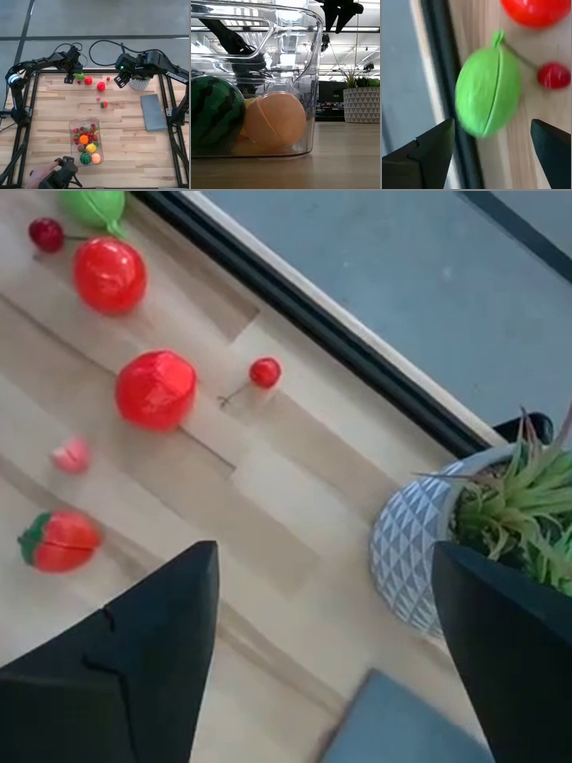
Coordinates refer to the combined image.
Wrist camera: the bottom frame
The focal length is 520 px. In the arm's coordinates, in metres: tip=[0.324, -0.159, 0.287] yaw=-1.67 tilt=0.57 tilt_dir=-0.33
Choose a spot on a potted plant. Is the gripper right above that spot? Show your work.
Potted plant: pixel (531, 535)
Spot straight below the gripper: (246, 570)
Gap right in the picture: about 0.135 m
Gap up in the picture: about 0.017 m
Picture right, in the arm's axes = (cos(yaw), sin(yaw)) = (cos(-1.67), sin(-1.67)) = (-0.099, -0.995)
Picture up, in the arm's axes = (-sin(yaw), cos(yaw)) = (0.995, -0.099)
Move = gap right * picture right + gap up * picture up = 0.135 * (-0.099, -0.995) + 0.017 * (0.995, -0.099) = (0.004, -0.136) m
Target = tip + move = (0.324, -0.159) + (0.004, -0.136) = (0.328, -0.295) m
Distance to move = sqrt(0.004^2 + (-0.136)^2) = 0.136 m
Lined up (within 0.02 m)? 0.136 >= 0.02, so no
